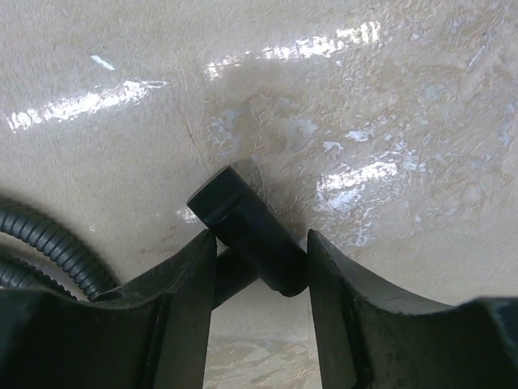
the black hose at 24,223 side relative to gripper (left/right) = left
